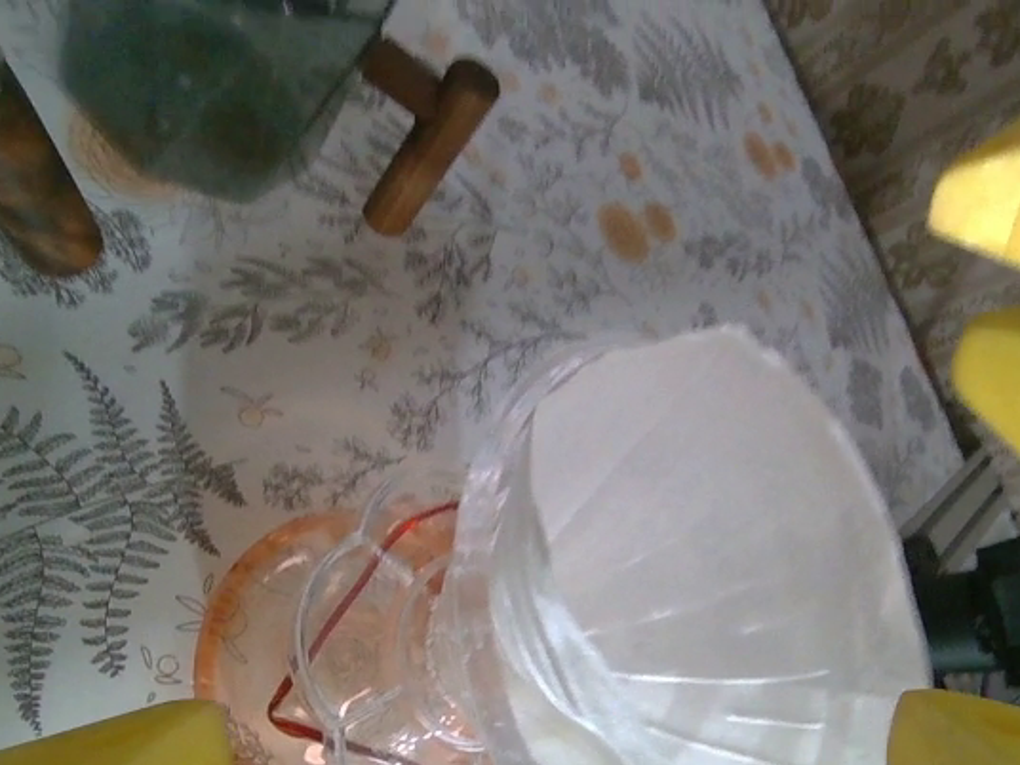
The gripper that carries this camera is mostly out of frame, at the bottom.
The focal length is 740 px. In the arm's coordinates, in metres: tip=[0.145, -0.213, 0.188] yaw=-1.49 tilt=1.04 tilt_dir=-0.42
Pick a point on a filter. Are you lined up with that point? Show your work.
Filter: pixel (708, 552)
Spot straight below the gripper: (474, 735)
Error right in the image ≈ 0.073 m
Error up in the image ≈ 0.042 m
Image right, in the arm's axes = (cos(yaw), sin(yaw)) = (cos(-1.49), sin(-1.49)) = (0.081, -0.997)
Image up, in the arm's axes = (-sin(yaw), cos(yaw)) = (0.997, 0.081)
Move = error right × image right + error up × image up = 0.073 × (0.081, -0.997) + 0.042 × (0.997, 0.081) = (0.048, -0.069) m
Goal = tip + move = (0.145, -0.213) + (0.048, -0.069) = (0.193, -0.282) m
Distance to move = √(0.048² + (-0.069)²) = 0.084 m
Lined up (within 0.02 m)? 0.084 ≥ 0.02, so no
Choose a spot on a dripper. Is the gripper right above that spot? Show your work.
Dripper: pixel (499, 628)
Spot straight below the gripper: (474, 735)
Error right in the image ≈ -0.001 m
Error up in the image ≈ 0.014 m
Image right, in the arm's axes = (cos(yaw), sin(yaw)) = (cos(-1.49), sin(-1.49)) = (0.081, -0.997)
Image up, in the arm's axes = (-sin(yaw), cos(yaw)) = (0.997, 0.081)
Move = error right × image right + error up × image up = -0.001 × (0.081, -0.997) + 0.014 × (0.997, 0.081) = (0.014, 0.002) m
Goal = tip + move = (0.145, -0.213) + (0.014, 0.002) = (0.159, -0.211) m
Distance to move = √(0.014² + 0.002²) = 0.014 m
Lined up (within 0.02 m)? 0.014 < 0.02, so yes
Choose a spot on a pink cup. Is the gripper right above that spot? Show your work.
Pink cup: pixel (252, 657)
Spot straight below the gripper: (474, 735)
Error right in the image ≈ 0.016 m, after correcting for the viewing angle (in raw pixels, the point is left of the landing spot)
Error up in the image ≈ 0.030 m
Image right, in the arm's axes = (cos(yaw), sin(yaw)) = (cos(-1.49), sin(-1.49)) = (0.081, -0.997)
Image up, in the arm's axes = (-sin(yaw), cos(yaw)) = (0.997, 0.081)
Move = error right × image right + error up × image up = 0.016 × (0.081, -0.997) + 0.030 × (0.997, 0.081) = (0.031, -0.014) m
Goal = tip + move = (0.145, -0.213) + (0.031, -0.014) = (0.176, -0.227) m
Distance to move = √(0.031² + (-0.014)²) = 0.034 m
Lined up (within 0.02 m)? 0.034 ≥ 0.02, so no
